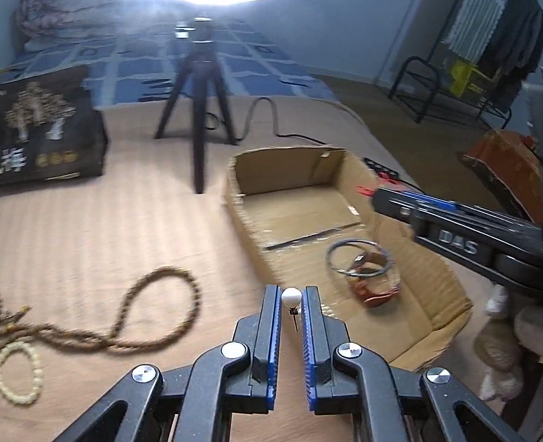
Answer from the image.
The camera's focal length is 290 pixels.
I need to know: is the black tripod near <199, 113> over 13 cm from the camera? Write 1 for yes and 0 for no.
1
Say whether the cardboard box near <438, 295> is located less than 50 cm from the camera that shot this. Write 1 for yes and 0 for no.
1
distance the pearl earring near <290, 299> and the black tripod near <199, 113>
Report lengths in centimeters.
About 26.2 cm
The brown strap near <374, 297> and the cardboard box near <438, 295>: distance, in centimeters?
About 8.1 cm
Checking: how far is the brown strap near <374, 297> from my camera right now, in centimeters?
About 26.1 cm
